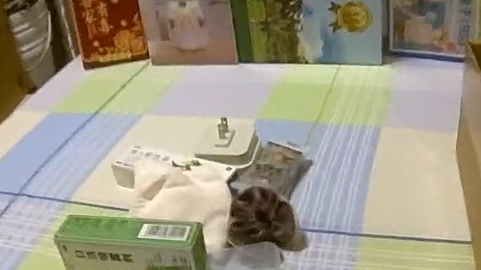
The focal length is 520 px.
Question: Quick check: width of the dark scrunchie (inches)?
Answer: 2.1 inches

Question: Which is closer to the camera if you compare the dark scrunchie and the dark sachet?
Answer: the dark scrunchie

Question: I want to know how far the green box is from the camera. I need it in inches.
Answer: 15.2 inches

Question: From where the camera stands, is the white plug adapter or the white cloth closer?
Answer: the white cloth

